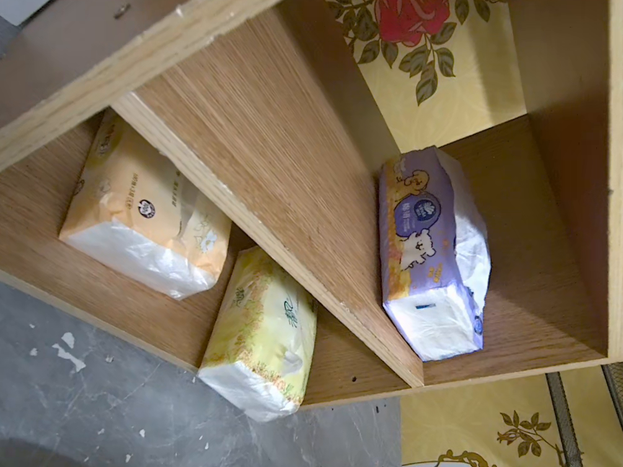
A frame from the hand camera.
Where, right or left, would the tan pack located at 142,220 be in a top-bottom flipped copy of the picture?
Left.
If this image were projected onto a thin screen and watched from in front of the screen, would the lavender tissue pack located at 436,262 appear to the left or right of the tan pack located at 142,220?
Right.
